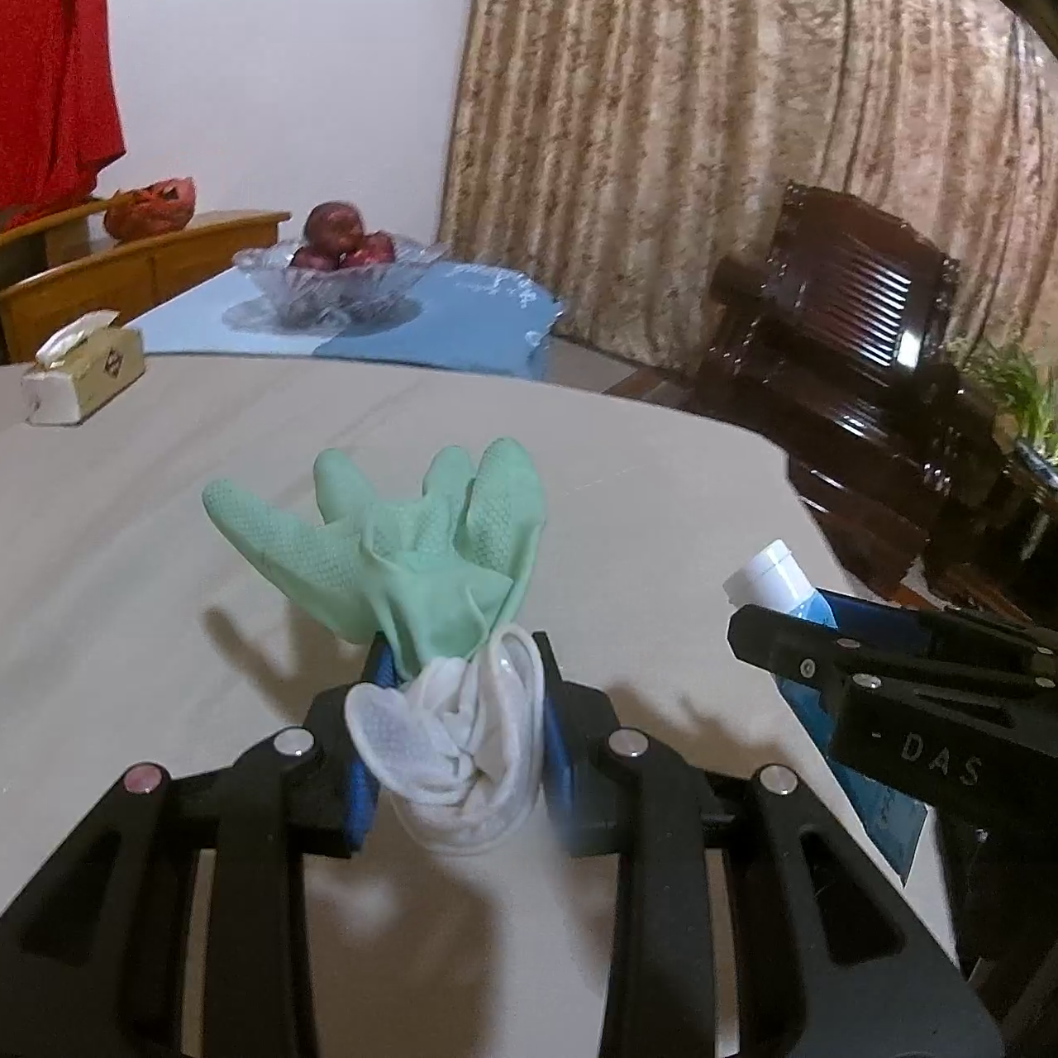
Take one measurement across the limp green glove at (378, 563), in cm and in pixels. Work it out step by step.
Actual span ≈ 8.2 cm
Edge pixels: (258, 572), (535, 553)
Span in pixels = √((535 - 258)² + (572 - 553)²) = 278 px
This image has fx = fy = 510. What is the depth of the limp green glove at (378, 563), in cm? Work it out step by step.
Distance from the camera = focal length × actual span / span in pixels = 510 × 8.2 / 278 = 15.0 cm
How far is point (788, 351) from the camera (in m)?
1.388
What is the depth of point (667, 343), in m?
1.943
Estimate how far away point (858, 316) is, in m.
1.200
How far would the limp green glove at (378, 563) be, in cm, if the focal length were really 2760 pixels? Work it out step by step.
Distance from the camera = focal length × actual span / span in pixels = 2760 × 8.2 / 278 = 81.4 cm
